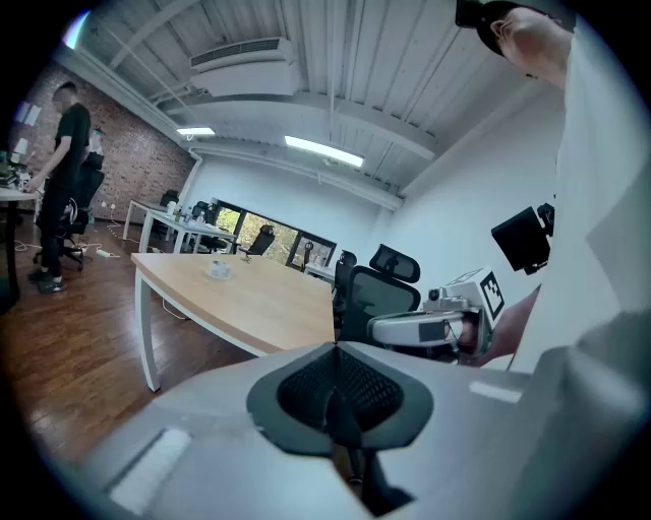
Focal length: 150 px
Input: Find which of the surface at 449,224 and the surface at 283,150 lies farther from the camera.
Output: surface at 283,150
Input: For this image, determine the depth of the surface at 430,172. Measure in meters. Number only.
Output: 1.64
Input: At what distance from the camera does the surface at 404,197 appear (meters)? Number only.
Output: 2.42
Input: Find the real distance, not the image one, between the surface at 285,343 and the surface at 241,332. Measure in meters. Number only.
Output: 0.11
Input: How far is the surface at 279,202 from where the picture was taken (meters)? Number only.
Output: 3.17
Input: Where along the depth axis is the surface at 285,343, counting from the camera (meters)? Number only.
Output: 0.34
Input: What depth would a depth sensor at the camera report for the surface at 241,332 (meters)? Number only.
Output: 0.31
